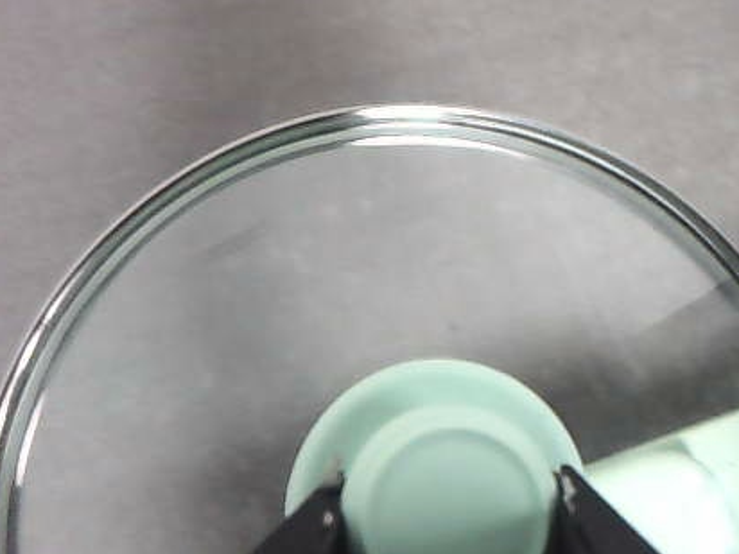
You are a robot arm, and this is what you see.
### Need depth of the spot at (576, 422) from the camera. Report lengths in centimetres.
39.6 centimetres

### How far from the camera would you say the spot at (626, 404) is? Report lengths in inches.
15.7 inches

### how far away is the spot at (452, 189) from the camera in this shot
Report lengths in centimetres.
42.9 centimetres

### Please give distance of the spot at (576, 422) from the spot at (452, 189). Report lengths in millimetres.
137 millimetres

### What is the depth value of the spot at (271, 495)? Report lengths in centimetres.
38.1 centimetres

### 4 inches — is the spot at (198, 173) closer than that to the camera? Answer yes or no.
no

